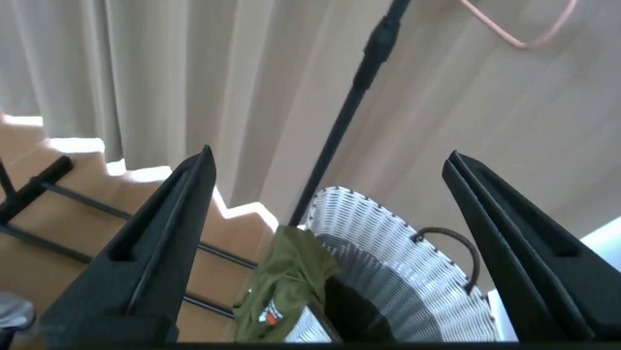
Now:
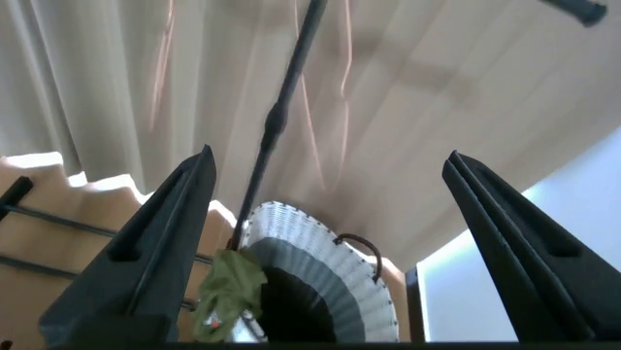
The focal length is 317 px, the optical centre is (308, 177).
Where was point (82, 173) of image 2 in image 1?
[122, 160]
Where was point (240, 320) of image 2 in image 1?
[307, 315]
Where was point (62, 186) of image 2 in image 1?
[101, 172]
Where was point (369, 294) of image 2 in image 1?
[457, 308]
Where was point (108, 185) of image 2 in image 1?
[146, 176]
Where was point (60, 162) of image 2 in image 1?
[101, 150]
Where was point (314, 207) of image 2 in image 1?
hidden
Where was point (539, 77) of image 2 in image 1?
out of view
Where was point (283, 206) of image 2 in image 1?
[350, 193]
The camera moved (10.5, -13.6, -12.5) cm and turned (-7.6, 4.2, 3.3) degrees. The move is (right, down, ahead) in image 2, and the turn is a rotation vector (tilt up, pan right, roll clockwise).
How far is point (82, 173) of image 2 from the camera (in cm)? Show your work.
In image 1: (122, 160)
Lens distortion: small
Corrected for the turn = (122, 160) rotated by (7.6, -4.2, -3.3) degrees = (84, 128)
Parallax in y = 128 - 173 = -45 px
Pixels from centre = 128 - 177 = -49 px
Depth = (focal length × move down - pixels from centre × move ahead) / parallax = (317 × (-13.6) - (-49) × (-12.5)) / (-45) = (-4311.2 - 612.5) / (-45) = -4923.7 / (-45) = 109.4 cm
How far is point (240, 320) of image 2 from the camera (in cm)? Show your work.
In image 1: (307, 315)
Lens distortion: small
Corrected for the turn = (307, 315) rotated by (7.6, -4.2, -3.3) degrees = (291, 268)
Parallax in y = 268 - 320 = -52 px
Pixels from centre = 268 - 177 = 91 px
Depth = (focal length × move down - pixels from centre × move ahead) / parallax = (317 × (-13.6) - 91 × (-12.5)) / (-52) = (-4311.2 - (-1137.5)) / (-52) = -3173.7 / (-52) = 61.0 cm
